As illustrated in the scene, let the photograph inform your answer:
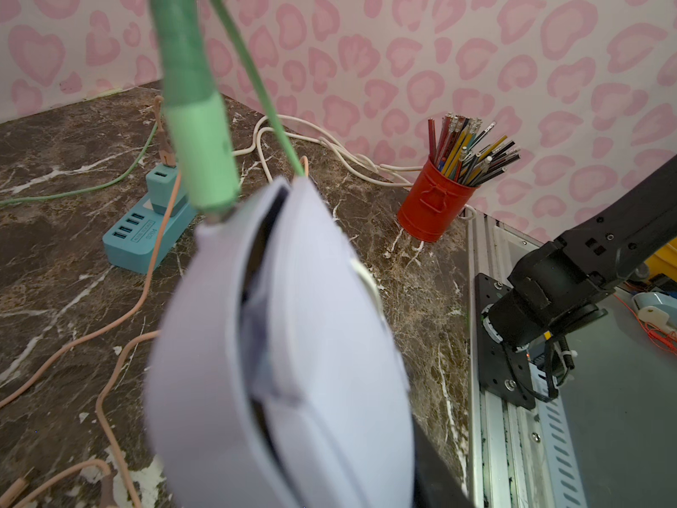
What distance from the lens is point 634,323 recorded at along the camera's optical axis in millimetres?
562

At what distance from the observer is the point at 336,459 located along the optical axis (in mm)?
55

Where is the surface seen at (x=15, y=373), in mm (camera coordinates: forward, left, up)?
(222, 262, -90)

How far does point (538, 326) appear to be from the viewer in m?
0.350

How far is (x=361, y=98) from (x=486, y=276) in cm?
42.7

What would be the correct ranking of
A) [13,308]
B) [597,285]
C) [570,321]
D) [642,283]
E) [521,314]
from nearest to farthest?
[13,308]
[597,285]
[570,321]
[521,314]
[642,283]

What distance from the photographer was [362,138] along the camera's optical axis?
0.665 meters

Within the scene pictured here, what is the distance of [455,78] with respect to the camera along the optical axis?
54.6 cm

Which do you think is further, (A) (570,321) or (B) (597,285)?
(A) (570,321)

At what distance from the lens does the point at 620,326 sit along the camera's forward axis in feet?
1.779

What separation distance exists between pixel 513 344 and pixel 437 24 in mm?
516

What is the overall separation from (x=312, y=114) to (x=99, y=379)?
61.2cm

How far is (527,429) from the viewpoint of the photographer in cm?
34.2

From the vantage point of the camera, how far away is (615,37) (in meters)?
0.448

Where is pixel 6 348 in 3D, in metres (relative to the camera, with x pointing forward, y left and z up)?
(0.230, 0.279, -0.074)

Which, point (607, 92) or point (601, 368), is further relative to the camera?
point (607, 92)

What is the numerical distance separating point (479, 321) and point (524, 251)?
0.278 meters
